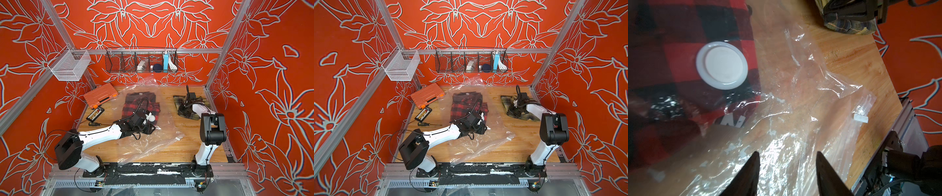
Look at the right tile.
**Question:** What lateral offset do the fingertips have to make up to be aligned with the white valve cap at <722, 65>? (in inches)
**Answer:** left: 2.9

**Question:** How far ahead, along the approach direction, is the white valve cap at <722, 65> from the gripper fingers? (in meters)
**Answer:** 0.066

